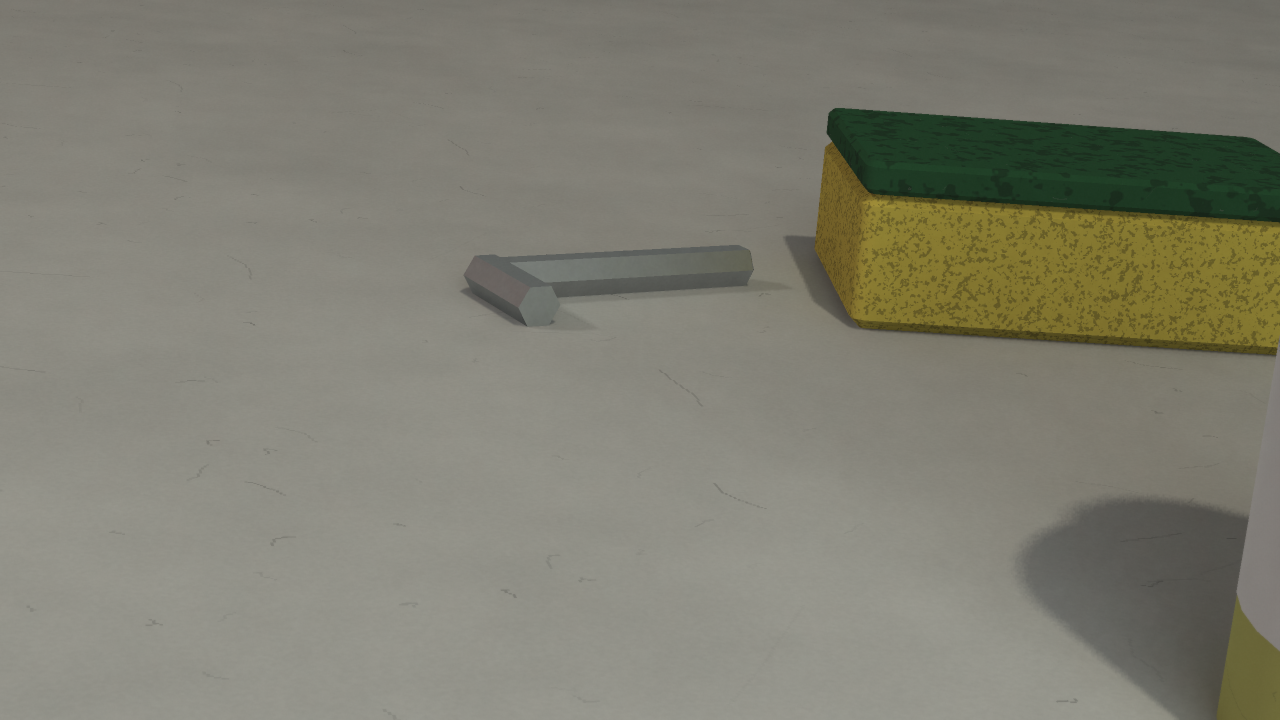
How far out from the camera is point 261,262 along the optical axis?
1.313ft

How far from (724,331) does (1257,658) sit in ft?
0.546

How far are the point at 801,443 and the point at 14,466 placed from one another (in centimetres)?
11.4

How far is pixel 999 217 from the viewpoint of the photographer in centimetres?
38.2

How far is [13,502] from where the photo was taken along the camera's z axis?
0.896 feet

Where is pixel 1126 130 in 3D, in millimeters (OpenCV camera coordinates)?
(99, -46, 433)

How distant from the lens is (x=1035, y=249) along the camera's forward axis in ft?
1.259

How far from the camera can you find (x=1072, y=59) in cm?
77.3

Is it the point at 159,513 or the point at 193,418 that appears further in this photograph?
the point at 193,418

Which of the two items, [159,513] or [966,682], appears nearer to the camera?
[966,682]

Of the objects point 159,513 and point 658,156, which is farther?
point 658,156

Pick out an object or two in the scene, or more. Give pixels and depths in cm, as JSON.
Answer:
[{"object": "sponge", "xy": [1052, 231], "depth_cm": 38.3}]

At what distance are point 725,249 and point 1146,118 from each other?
28.6 centimetres

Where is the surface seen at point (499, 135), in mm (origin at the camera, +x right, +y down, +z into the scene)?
(-36, -57, 542)

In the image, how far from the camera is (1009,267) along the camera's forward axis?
15.14 inches

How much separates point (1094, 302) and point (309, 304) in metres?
0.141

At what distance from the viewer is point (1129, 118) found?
2.135 feet

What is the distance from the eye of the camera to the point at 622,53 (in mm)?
698
